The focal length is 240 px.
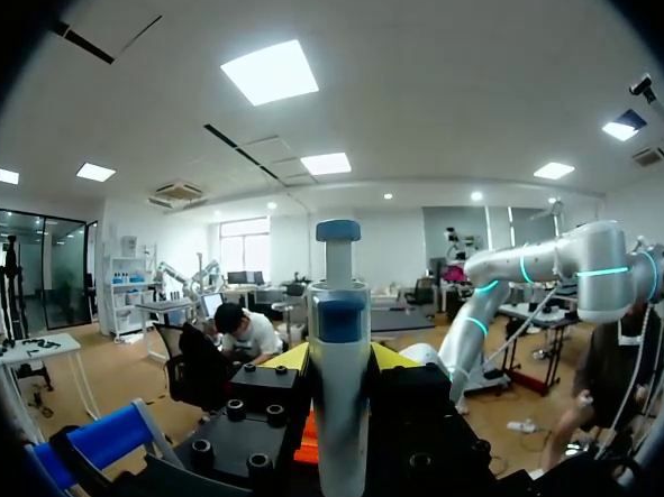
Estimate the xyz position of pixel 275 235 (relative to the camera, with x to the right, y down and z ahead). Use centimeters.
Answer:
(-135.0, -32.7, 564.0)

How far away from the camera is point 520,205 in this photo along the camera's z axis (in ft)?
14.94

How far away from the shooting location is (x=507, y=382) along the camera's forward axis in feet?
5.03

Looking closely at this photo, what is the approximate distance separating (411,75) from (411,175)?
2281 millimetres

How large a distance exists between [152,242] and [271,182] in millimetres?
2977

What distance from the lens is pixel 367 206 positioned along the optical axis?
5.30 m

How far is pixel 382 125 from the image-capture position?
218.3 cm

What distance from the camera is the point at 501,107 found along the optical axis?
5.001ft

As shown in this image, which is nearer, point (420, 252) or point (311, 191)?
point (311, 191)

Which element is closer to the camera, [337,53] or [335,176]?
[337,53]

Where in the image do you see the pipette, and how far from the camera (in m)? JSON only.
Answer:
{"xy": [338, 357], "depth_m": 0.076}

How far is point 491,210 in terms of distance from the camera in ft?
16.36

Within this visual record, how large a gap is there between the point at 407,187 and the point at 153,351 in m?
4.89

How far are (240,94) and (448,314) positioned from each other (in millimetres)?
4886

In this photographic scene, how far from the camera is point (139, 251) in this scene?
12.024ft

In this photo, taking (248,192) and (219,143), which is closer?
(219,143)

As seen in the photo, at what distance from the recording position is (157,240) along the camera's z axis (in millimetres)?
4177

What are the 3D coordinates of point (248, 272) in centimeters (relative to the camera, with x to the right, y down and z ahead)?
(-204.2, 57.0, 560.5)
